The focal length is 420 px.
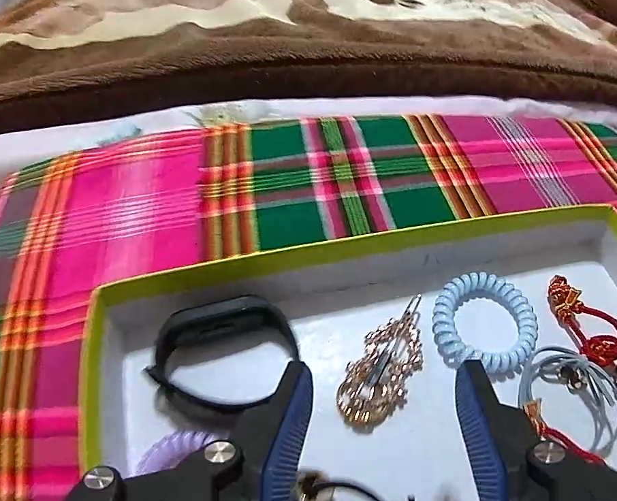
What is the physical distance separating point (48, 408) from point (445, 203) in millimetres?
244

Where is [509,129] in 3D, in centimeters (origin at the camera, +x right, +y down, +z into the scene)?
(15.3, -9.6, 29.0)

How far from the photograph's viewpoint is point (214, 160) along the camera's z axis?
262 millimetres

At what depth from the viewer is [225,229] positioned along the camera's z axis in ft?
0.749

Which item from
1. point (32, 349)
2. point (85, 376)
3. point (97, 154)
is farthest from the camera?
point (97, 154)

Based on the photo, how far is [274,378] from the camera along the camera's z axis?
6.83 inches

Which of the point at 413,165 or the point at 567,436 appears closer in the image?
the point at 567,436

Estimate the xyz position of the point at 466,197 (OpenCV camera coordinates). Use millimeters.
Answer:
(96, -33, 243)

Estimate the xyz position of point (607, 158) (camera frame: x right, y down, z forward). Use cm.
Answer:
(23.9, -7.9, 27.2)

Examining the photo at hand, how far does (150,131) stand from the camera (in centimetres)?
37.2

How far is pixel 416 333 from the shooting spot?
18.3 cm

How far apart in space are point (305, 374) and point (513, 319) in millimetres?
125

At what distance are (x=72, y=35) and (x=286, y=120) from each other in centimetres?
51.0

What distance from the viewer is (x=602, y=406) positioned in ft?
0.503

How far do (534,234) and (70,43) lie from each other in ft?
2.196

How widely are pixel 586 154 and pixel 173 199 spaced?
0.305 m

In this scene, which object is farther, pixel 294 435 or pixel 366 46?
pixel 366 46

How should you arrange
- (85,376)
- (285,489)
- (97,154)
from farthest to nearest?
(97,154) → (85,376) → (285,489)

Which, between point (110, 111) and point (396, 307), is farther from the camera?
point (110, 111)

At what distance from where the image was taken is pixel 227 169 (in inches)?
10.16

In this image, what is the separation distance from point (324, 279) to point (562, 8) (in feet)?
3.662

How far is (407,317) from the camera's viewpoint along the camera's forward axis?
0.623ft

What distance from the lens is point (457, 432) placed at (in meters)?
0.154
